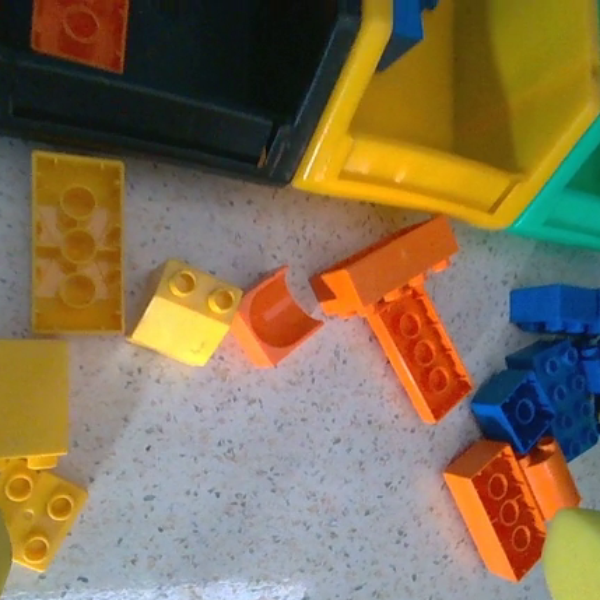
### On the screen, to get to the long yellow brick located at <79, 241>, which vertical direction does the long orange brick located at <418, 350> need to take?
up

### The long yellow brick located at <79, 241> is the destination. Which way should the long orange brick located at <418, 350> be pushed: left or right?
left

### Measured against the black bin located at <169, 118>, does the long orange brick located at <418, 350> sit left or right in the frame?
right

